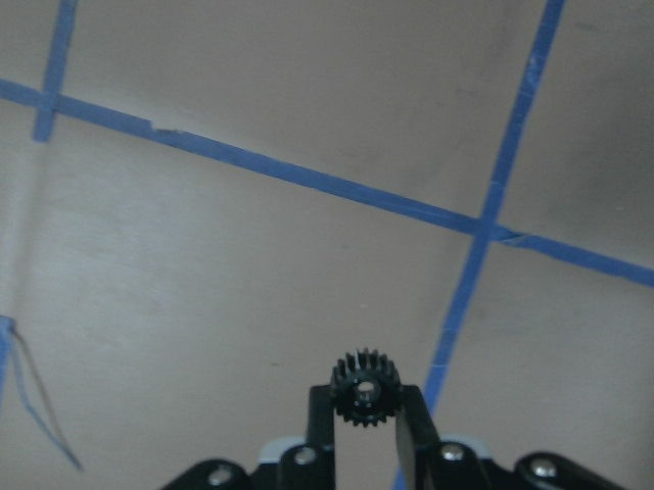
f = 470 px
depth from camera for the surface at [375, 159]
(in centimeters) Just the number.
26.2
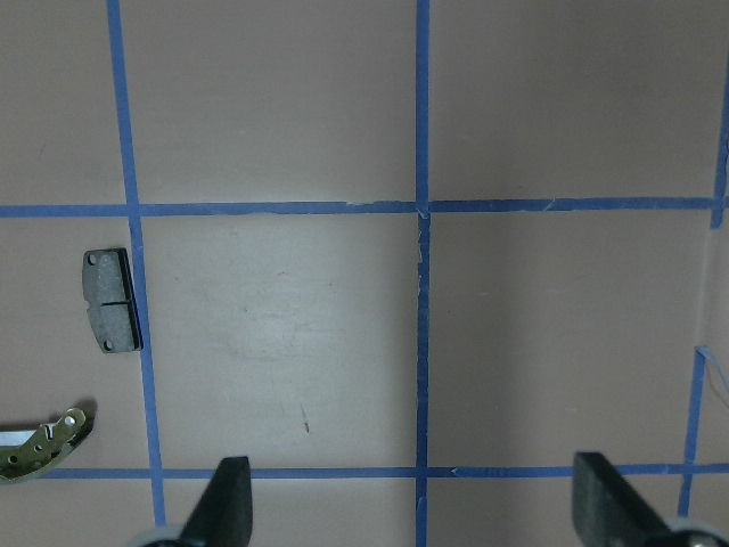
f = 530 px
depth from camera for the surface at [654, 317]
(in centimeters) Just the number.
45.1
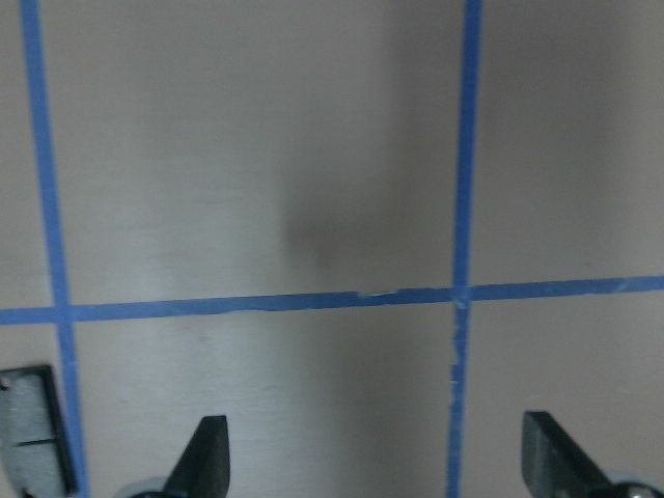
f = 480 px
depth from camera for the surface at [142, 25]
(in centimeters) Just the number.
25.2
